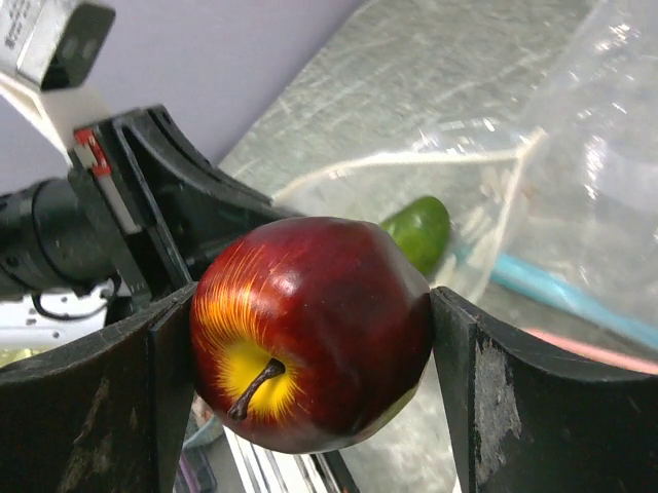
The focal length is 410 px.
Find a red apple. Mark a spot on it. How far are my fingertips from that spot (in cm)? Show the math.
Where the fingertips would meet: at (328, 289), depth ≈ 14.9 cm
Red apple: at (312, 324), depth ≈ 9.9 cm
Ahead = object depth − fingertip depth = 9.9 − 14.9 = -5.0 cm
Right of the fingertips ≈ -0.3 cm
Down from the fingertips ≈ 0.3 cm
Total distance = √(ahead² + right² + down²) = √((-5.0)² + (-0.3)² + 0.3²) = 5.0 cm
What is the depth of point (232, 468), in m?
1.398
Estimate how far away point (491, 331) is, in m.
0.098
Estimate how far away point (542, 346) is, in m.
0.088
